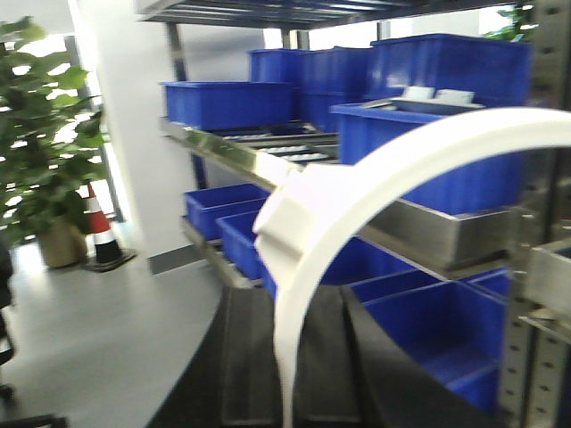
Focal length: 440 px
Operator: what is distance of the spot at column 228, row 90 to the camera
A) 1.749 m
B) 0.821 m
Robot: A
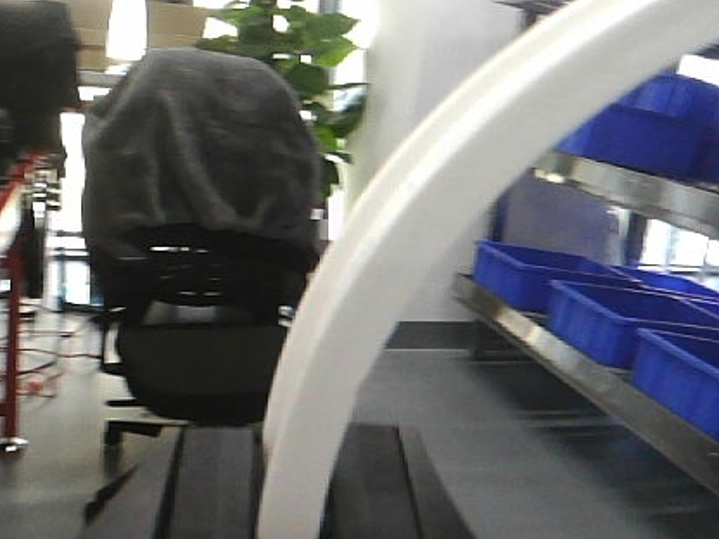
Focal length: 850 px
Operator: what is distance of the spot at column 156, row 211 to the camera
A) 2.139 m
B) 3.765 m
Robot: A
